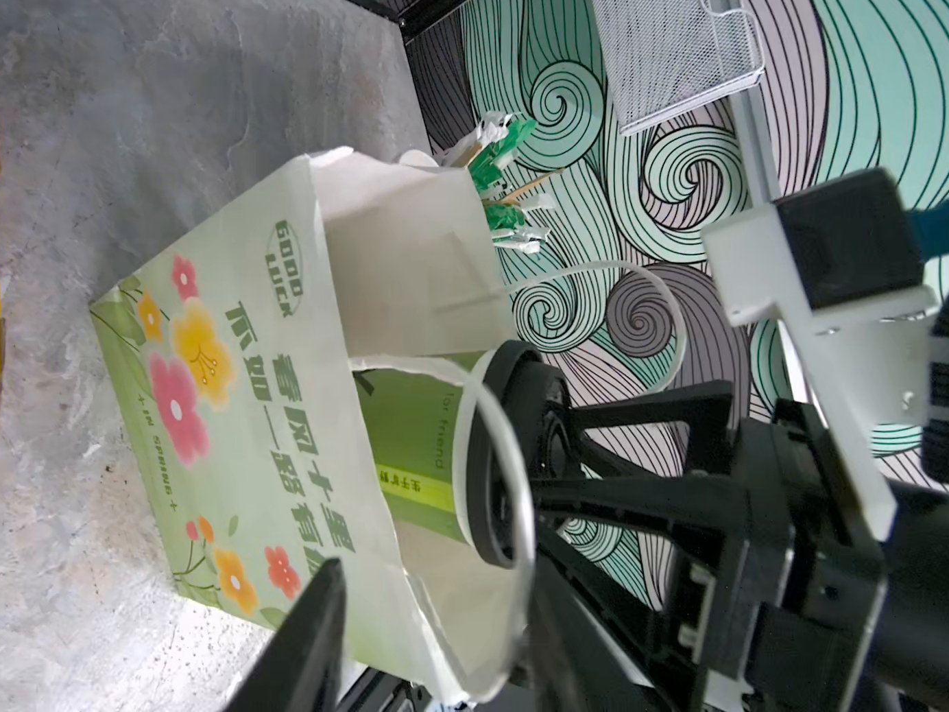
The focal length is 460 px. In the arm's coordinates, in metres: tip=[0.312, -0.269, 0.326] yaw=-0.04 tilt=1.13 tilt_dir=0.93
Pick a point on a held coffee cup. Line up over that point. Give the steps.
Held coffee cup: pixel (413, 431)
Where the gripper would land: (26, 534)
Offset right in the picture ≈ 0.061 m
Offset up in the picture ≈ 0.039 m
Picture right, in the arm's axes = (cos(yaw), sin(yaw)) = (cos(-0.04), sin(-0.04)) = (0.999, -0.040)
Picture up, in the arm's axes = (-sin(yaw), cos(yaw)) = (0.040, 0.999)
Move = offset right × picture right + offset up × picture up = 0.061 × (0.999, -0.040) + 0.039 × (0.040, 0.999) = (0.062, 0.037) m
Target = tip + move = (0.312, -0.269) + (0.062, 0.037) = (0.374, -0.232) m
Length of the move = √(0.062² + 0.037²) = 0.072 m
Lined up before the move (within 0.02 m)? 0.072 ≥ 0.02, so no
